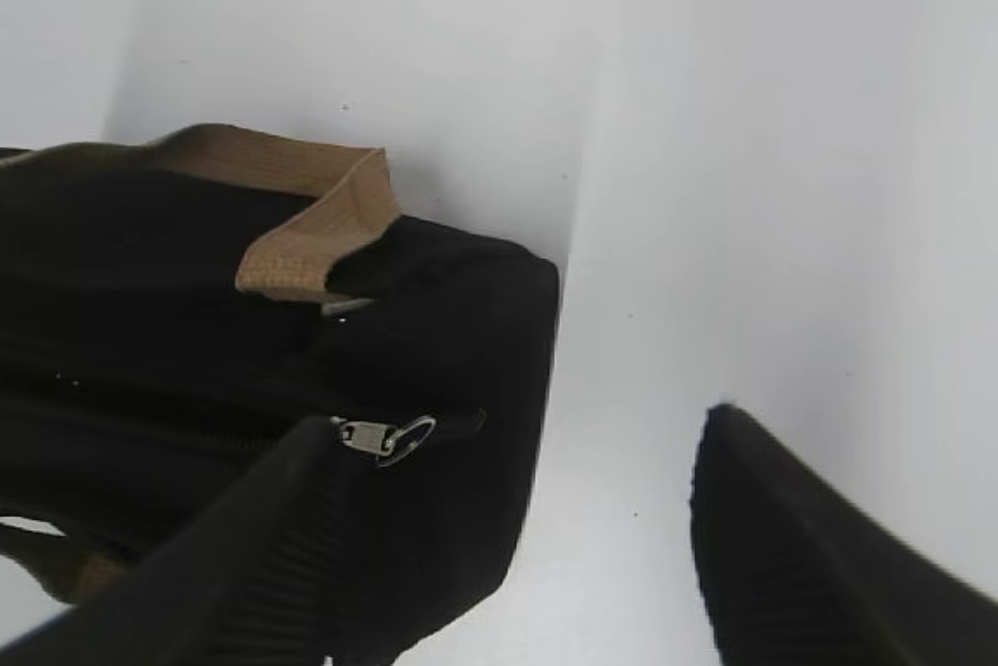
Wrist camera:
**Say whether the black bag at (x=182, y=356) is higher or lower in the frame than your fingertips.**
higher

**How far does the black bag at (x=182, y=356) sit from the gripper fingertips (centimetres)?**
14.6 centimetres

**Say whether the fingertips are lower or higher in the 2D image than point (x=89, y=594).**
higher

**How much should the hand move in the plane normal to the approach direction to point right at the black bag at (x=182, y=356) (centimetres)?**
left 9.1 centimetres and down 3.6 centimetres

